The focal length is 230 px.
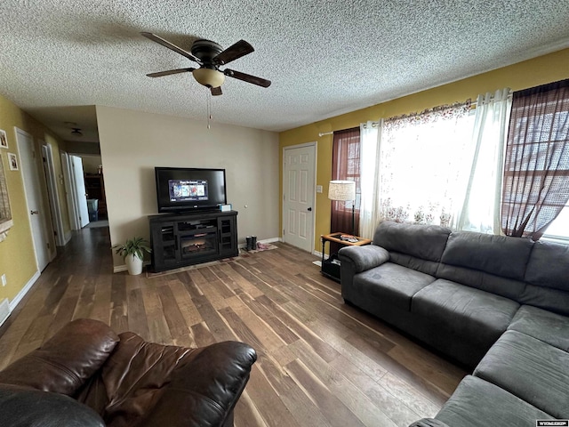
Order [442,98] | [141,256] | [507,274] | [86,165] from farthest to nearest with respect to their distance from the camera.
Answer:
[86,165], [141,256], [442,98], [507,274]

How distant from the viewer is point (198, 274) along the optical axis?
11.4 feet

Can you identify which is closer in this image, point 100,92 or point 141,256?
point 100,92

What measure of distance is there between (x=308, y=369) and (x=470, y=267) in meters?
1.76

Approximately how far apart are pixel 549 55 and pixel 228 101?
3183 mm

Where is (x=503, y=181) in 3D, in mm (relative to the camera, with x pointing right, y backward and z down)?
(2065, -2168, -297)

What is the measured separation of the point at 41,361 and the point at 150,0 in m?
1.97

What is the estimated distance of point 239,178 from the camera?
4691 mm

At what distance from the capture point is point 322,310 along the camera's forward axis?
254 cm

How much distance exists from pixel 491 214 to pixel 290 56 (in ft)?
7.98

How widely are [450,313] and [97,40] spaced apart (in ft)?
11.2

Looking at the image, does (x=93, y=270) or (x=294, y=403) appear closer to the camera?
(x=294, y=403)

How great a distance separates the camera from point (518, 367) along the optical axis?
1235mm

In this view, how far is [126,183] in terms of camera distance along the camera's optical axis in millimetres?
3561

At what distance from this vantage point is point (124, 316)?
2424mm

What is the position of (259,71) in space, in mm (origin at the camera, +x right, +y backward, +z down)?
(-248, -2248, -1386)

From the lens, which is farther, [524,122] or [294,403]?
[524,122]

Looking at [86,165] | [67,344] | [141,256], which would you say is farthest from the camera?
[86,165]

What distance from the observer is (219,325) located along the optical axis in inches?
89.8

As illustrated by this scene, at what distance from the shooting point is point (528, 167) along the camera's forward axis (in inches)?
79.5

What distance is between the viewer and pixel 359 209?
11.4ft

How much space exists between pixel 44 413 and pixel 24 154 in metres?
4.41

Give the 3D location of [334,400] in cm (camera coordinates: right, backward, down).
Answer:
(33, -152, 123)
